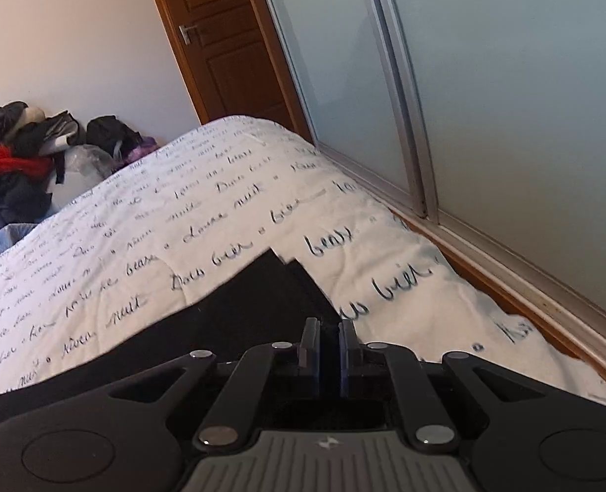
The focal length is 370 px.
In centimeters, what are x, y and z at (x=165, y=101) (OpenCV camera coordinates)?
(-92.1, -94.6, 220.6)

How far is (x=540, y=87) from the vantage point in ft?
1.36

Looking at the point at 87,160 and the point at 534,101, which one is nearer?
the point at 534,101

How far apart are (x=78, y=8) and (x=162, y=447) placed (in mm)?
2677

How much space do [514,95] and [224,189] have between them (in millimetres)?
450

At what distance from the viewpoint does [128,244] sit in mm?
424

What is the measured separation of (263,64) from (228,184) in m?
2.13

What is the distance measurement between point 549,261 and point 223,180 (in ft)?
1.87

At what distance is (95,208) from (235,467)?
0.70 meters

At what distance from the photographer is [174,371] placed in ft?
0.26

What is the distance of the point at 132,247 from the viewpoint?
1.355ft

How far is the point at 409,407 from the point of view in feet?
0.21

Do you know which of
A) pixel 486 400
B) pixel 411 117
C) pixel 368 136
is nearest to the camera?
pixel 486 400

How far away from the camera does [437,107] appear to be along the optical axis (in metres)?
0.68

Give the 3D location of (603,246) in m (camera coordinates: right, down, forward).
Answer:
(0.452, 0.002, 0.427)

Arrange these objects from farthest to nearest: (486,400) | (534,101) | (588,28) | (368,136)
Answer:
(368,136) > (534,101) > (588,28) > (486,400)

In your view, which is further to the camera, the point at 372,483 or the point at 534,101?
the point at 534,101

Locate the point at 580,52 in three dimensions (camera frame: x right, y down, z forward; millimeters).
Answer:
(339, -243, 317)

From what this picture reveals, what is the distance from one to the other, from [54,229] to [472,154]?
0.86 m

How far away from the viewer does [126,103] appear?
2.11 metres

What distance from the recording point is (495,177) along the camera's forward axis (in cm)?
61.7

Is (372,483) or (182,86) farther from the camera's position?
(182,86)

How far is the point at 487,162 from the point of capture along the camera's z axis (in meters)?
0.62
